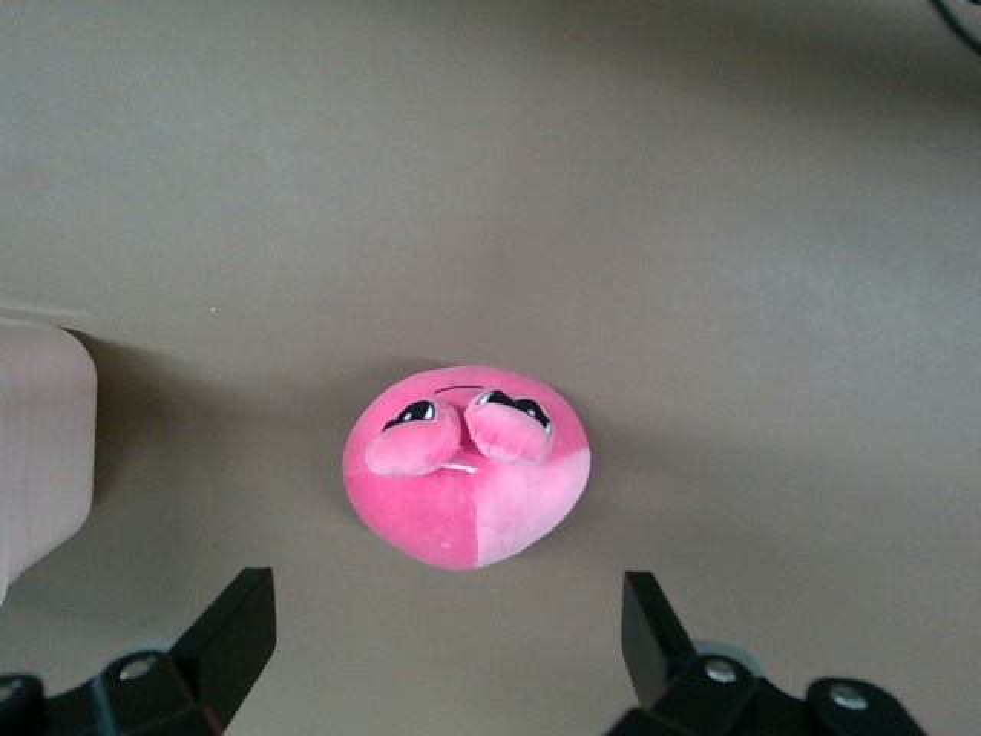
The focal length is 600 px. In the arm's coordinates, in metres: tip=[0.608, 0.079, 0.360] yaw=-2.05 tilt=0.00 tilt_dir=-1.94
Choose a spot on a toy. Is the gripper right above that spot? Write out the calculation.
Toy: at (468, 469)
Going straight down, the gripper lands at: (472, 434)
Gap right in the image: about -0.004 m
Gap up in the image: about -0.029 m
Image right, in the arm's axes = (cos(yaw), sin(yaw)) = (cos(-2.05), sin(-2.05)) = (-0.461, -0.887)
Image up, in the arm's axes = (-sin(yaw), cos(yaw)) = (0.887, -0.461)
Move = gap right * image right + gap up * image up = -0.004 * (-0.461, -0.887) + (-0.029) * (0.887, -0.461) = (-0.024, 0.017) m
Target = tip + move = (0.608, 0.079) + (-0.024, 0.017) = (0.584, 0.096) m
Distance to move = sqrt((-0.024)^2 + 0.017^2) = 0.029 m
Lined up (within 0.02 m)? 0.029 >= 0.02, so no
